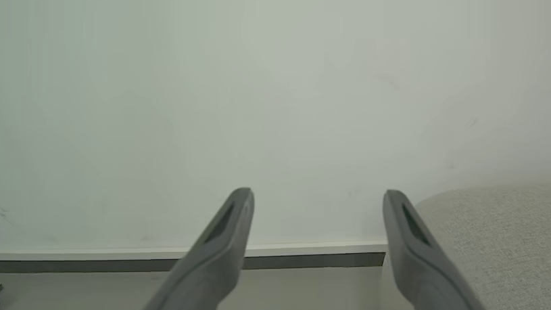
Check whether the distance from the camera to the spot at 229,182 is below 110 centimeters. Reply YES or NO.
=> YES
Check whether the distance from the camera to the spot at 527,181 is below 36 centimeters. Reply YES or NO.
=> NO
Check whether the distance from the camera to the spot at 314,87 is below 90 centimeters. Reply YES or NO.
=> YES
